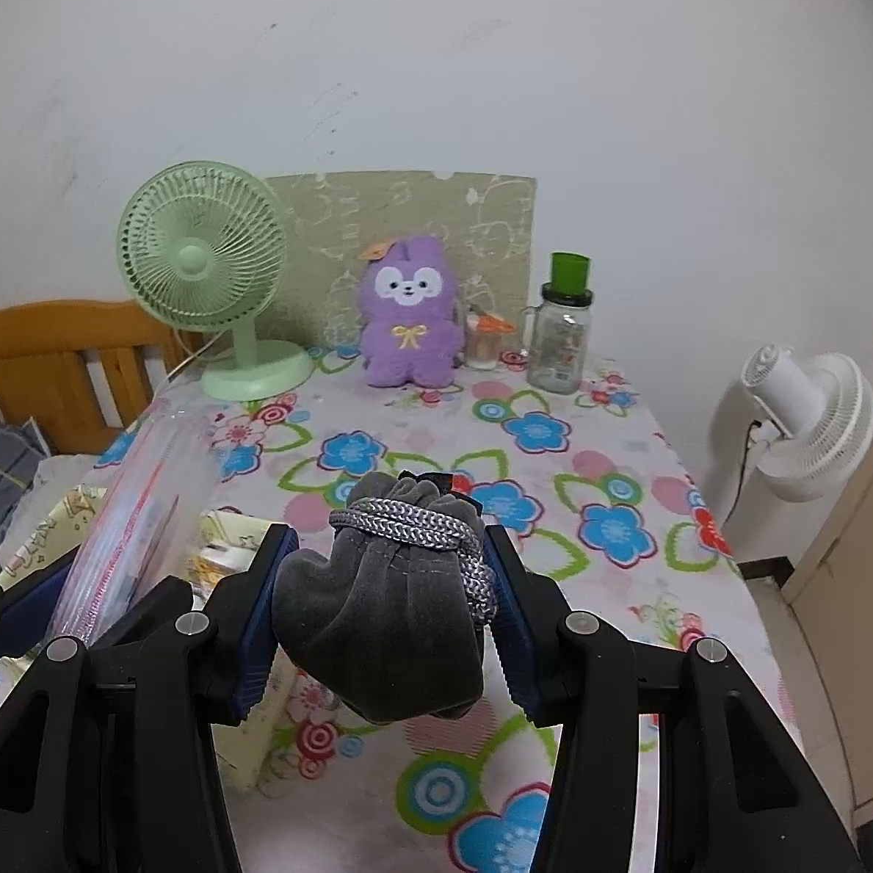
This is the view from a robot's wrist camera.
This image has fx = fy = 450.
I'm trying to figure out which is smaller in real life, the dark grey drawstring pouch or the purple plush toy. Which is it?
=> dark grey drawstring pouch
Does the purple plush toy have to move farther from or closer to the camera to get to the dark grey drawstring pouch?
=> closer
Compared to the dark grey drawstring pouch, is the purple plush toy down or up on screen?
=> up
